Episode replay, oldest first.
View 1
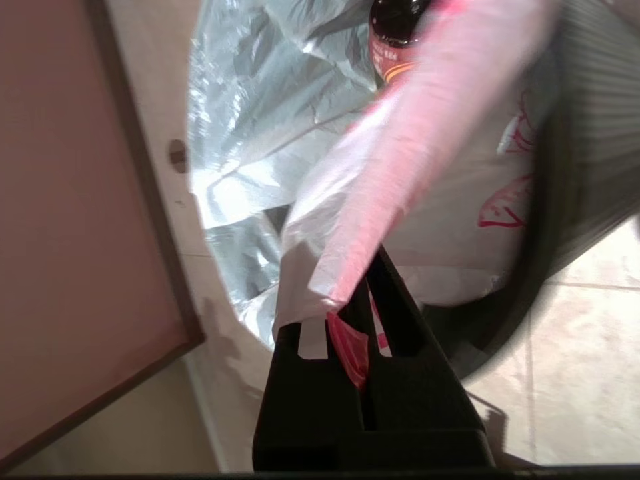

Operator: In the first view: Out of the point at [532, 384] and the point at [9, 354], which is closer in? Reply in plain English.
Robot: I'd say the point at [532, 384].
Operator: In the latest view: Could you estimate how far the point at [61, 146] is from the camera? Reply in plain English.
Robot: It's about 25.8in away.
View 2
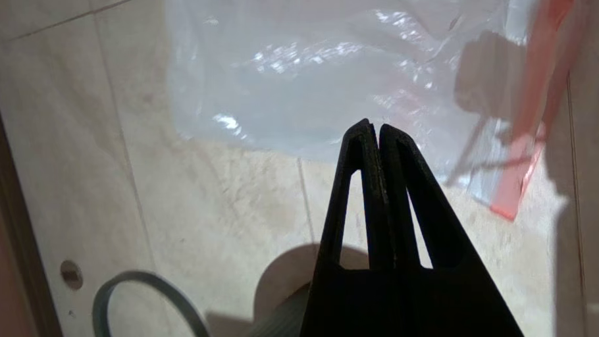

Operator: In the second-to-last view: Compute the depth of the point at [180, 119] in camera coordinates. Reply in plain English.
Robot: Maybe 27.5in.
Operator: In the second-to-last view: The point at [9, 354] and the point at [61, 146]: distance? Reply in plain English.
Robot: Around 12.8in, point to point.
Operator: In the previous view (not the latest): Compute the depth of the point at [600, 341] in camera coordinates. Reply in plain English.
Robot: About 17.1in.
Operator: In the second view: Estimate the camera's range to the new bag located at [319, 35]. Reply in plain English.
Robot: The depth is 16.7in.
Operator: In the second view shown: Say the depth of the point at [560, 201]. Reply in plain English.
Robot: Close to 16.0in.
